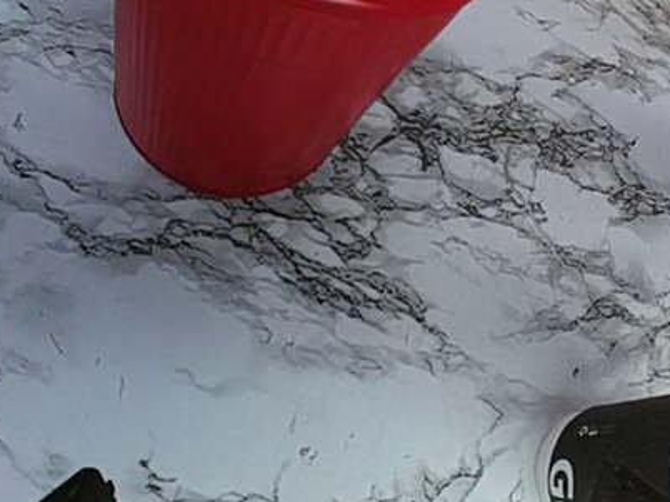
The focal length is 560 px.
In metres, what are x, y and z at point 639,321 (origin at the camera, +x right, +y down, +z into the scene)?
(0.174, 0.042, 0.290)

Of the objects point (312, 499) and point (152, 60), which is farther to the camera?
point (312, 499)

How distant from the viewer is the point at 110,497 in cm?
9.7

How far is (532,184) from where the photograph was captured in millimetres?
284

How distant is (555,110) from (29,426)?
30.8 cm

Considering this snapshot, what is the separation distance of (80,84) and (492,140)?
0.665 ft

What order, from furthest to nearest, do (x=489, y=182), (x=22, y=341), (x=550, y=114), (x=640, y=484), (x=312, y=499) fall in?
(x=550, y=114)
(x=489, y=182)
(x=312, y=499)
(x=22, y=341)
(x=640, y=484)

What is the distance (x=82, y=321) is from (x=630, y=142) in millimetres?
324

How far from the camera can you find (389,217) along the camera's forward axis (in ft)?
0.827

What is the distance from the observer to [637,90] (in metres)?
0.336

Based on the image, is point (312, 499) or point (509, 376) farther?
point (509, 376)

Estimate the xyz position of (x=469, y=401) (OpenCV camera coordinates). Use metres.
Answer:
(0.060, 0.068, 0.245)

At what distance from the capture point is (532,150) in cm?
29.0

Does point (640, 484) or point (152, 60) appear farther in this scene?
point (152, 60)

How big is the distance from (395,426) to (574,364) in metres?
0.104

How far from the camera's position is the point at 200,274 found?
21.9 centimetres

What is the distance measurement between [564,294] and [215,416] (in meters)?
0.182

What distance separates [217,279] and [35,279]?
0.073 metres

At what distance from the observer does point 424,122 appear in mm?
270

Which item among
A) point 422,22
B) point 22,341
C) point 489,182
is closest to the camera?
point 422,22

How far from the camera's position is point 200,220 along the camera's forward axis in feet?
0.735

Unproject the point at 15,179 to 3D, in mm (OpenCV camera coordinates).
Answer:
(-129, -27, 202)

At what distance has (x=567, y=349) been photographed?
0.268 m
